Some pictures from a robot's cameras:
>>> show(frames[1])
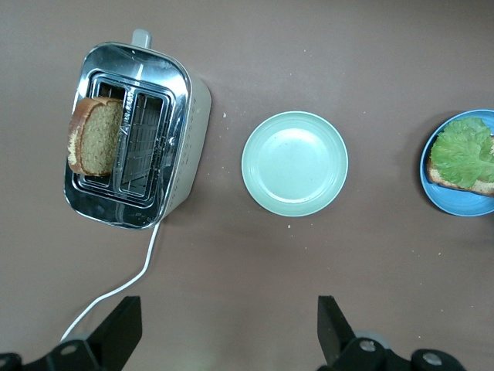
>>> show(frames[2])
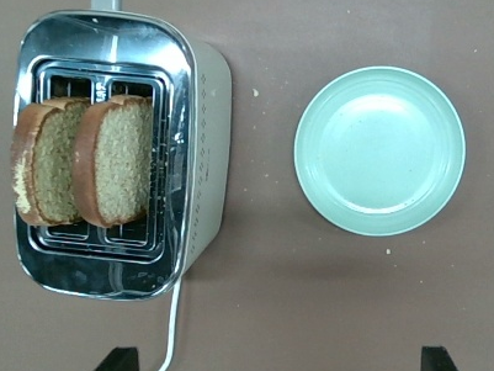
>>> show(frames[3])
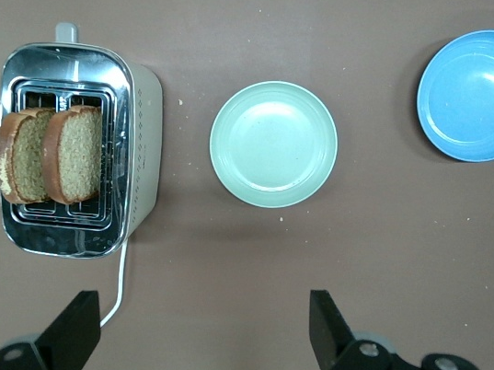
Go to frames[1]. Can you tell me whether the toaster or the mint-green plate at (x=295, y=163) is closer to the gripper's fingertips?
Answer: toaster
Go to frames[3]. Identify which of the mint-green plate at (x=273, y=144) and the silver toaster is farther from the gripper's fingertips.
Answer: mint-green plate
